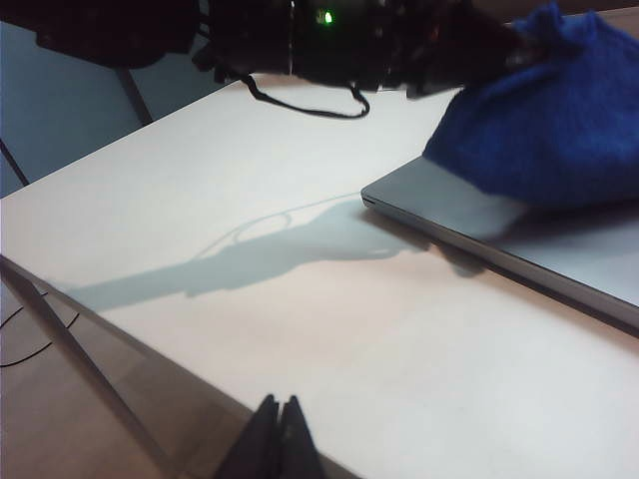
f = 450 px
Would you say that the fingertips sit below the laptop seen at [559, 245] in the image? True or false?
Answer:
True.
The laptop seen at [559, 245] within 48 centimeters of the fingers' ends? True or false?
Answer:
True.
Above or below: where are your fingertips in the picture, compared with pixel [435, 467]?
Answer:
Above.
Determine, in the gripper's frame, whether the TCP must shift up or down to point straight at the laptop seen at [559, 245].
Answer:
Down.
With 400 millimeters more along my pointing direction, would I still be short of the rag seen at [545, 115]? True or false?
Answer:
False.
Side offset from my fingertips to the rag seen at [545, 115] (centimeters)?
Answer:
Right 13.6 centimeters.
